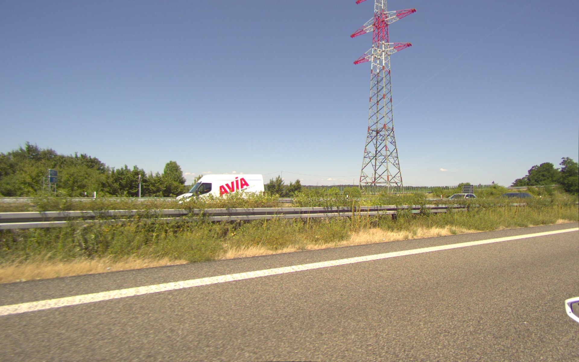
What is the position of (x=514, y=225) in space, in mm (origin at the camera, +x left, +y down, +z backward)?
(-8490, 1560, -11310)

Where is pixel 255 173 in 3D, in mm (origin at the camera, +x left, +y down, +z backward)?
(2608, -702, -21369)

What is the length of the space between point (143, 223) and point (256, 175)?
14.6 meters

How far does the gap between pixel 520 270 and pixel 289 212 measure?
5.32 metres

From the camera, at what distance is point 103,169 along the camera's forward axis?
1546 inches

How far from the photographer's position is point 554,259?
6.21m

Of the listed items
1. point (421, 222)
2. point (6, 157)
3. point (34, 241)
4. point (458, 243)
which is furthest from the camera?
point (6, 157)

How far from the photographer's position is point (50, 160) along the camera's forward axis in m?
42.0

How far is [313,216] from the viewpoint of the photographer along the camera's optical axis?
9631mm

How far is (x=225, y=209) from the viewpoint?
7.59 metres

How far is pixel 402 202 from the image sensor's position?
1106cm

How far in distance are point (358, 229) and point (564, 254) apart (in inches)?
185

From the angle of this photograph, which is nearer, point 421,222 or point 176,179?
point 421,222

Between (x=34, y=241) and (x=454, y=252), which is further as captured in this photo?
(x=454, y=252)

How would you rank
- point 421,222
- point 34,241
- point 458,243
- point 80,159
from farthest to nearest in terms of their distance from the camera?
point 80,159
point 421,222
point 458,243
point 34,241

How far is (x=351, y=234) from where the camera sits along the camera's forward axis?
8404 millimetres

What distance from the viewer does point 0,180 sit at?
33545 mm

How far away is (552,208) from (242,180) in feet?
58.5

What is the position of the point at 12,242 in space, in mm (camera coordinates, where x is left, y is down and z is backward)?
(5217, 1066, -5540)

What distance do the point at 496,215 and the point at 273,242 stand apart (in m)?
10.7

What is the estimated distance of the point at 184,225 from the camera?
691 centimetres

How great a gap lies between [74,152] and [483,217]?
52052 mm

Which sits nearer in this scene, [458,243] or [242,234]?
[242,234]
